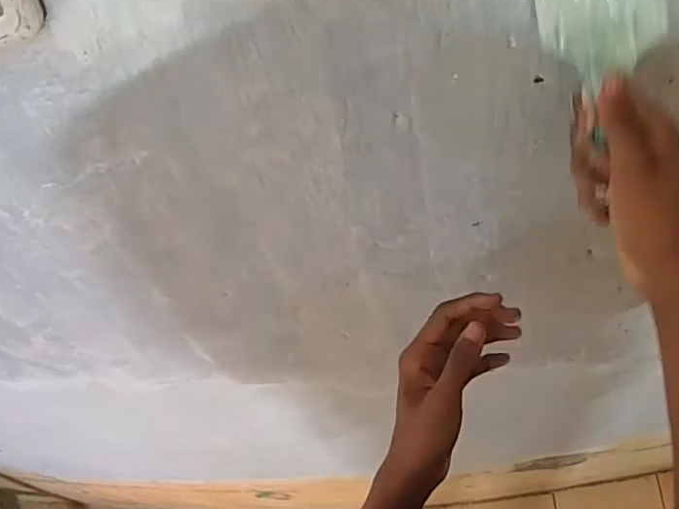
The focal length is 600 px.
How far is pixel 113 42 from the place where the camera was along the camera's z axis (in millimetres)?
320

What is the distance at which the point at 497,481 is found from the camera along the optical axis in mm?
1281

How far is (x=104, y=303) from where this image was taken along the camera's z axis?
0.583 metres

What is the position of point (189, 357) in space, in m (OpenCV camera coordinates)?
(-0.180, 0.119, 0.686)

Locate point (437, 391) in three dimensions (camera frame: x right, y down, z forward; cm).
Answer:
(6.6, 9.5, 40.6)

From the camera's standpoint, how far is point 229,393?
766 mm

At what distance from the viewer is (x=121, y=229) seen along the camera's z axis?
47.9 cm

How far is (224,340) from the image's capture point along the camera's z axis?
0.646m

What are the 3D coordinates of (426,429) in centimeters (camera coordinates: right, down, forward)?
(5.7, 12.3, 40.7)

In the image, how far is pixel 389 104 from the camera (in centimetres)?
36.7

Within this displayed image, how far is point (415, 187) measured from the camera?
437 mm

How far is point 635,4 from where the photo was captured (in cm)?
26.1
